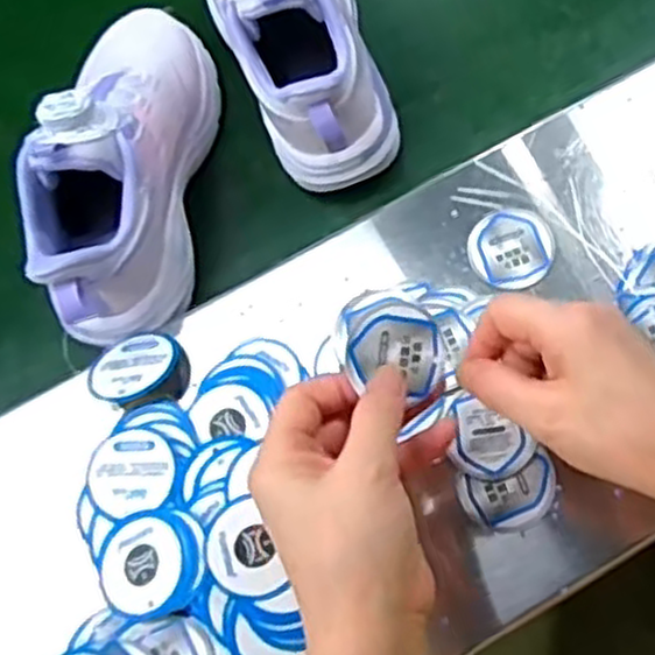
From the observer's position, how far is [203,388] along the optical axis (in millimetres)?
495

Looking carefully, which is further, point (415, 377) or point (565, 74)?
point (565, 74)

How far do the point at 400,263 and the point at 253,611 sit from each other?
19.5 cm

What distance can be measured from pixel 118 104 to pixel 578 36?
290 millimetres

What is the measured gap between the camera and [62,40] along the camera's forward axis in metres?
0.629

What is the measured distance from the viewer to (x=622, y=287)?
17.53 inches

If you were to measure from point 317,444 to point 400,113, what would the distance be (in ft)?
0.836

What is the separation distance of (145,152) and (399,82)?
17.1cm

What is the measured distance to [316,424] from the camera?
15.16 inches

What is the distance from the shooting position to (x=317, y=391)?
389 millimetres

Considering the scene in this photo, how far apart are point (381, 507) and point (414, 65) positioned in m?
0.331

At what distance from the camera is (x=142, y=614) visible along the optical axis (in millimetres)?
457

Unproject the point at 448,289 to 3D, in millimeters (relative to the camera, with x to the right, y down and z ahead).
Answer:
(69, -22, 482)

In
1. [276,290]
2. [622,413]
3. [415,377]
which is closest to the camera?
[622,413]

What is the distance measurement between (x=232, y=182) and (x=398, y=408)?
260mm

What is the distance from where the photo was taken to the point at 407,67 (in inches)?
22.15

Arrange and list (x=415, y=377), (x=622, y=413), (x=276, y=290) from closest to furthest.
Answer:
(x=622, y=413) → (x=415, y=377) → (x=276, y=290)

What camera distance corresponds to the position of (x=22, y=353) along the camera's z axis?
57.2 cm

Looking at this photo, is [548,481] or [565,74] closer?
[548,481]

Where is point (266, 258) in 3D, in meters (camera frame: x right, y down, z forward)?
(-0.035, -0.044, 0.550)

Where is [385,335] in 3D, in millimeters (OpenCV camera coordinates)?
(28, 3, 395)

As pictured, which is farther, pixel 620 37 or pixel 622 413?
pixel 620 37

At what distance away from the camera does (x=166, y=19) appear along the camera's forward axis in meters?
0.577
